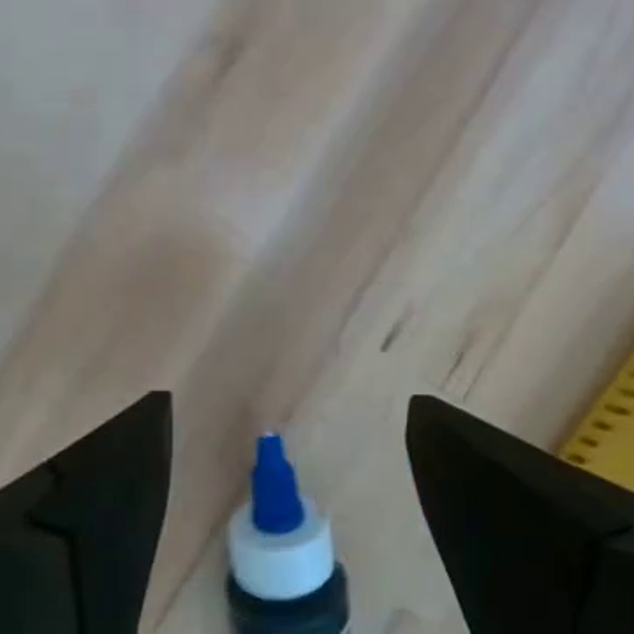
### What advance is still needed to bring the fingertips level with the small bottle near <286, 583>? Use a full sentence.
In the gripper's forward direction, the gap from the tips to the small bottle near <286, 583> measures 17 millimetres.

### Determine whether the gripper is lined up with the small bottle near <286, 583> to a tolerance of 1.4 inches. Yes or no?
No

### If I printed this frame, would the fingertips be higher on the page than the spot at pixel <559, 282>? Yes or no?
No.

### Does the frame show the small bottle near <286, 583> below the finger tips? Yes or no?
Yes.

